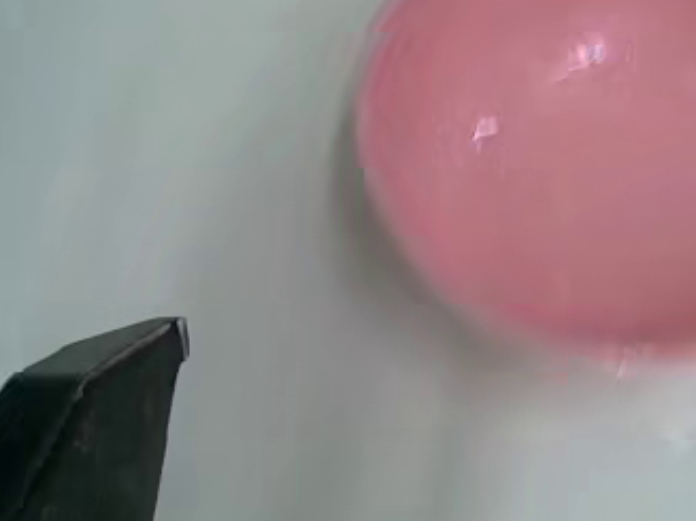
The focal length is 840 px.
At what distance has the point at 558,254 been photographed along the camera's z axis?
24.5 centimetres

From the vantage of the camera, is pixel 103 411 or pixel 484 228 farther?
pixel 484 228

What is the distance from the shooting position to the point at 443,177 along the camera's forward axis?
0.248m

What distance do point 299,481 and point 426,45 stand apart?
13.0 centimetres

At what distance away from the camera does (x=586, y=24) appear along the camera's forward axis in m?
0.255

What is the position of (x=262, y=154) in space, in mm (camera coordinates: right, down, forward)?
(-27, -34, 272)

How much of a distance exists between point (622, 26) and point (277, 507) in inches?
6.96

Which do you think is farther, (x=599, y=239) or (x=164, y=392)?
(x=599, y=239)

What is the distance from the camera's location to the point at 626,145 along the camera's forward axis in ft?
0.829

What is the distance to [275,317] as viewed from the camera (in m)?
0.253

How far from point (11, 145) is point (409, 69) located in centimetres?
13.2

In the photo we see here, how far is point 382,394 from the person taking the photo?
244 millimetres

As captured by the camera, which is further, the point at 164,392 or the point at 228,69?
the point at 228,69

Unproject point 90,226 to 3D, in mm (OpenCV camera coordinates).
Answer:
(-79, -11, 268)

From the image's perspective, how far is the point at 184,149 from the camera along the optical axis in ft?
0.899

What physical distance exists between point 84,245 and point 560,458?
0.157 metres

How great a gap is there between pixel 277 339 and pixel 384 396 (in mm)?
36

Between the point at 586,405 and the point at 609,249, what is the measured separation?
46 millimetres

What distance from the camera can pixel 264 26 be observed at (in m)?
0.289

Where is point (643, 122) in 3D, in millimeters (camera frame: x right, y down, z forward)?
(91, -43, 253)

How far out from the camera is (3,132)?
11.08 inches
